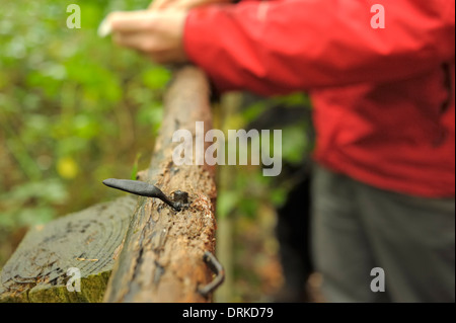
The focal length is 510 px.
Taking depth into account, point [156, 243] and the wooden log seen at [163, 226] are 26 millimeters apart.
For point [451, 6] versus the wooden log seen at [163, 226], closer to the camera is the wooden log seen at [163, 226].
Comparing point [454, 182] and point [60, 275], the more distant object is point [454, 182].
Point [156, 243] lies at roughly 563 millimeters from the camera.
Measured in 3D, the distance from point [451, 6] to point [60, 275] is 634 millimeters.
